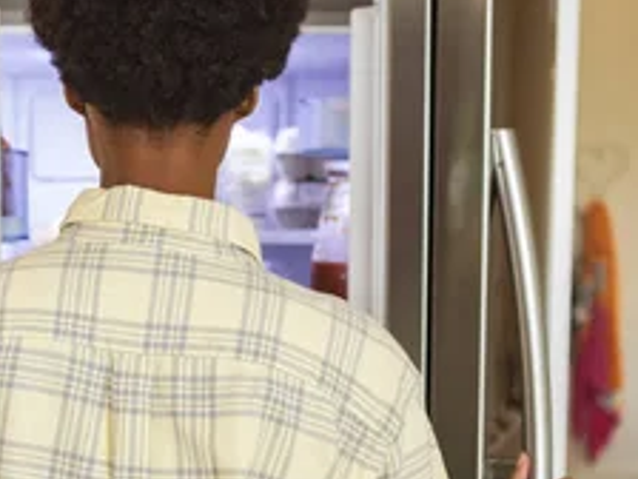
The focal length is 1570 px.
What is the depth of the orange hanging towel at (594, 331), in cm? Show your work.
Opposite edges: (597, 198), (597, 461)
Actual span ≈ 38.6 cm
Span in the image = 461 - 198 = 263 px
Depth = focal length * actual span / span in the image = 1570 * 38.6 / 263 = 230.4 cm
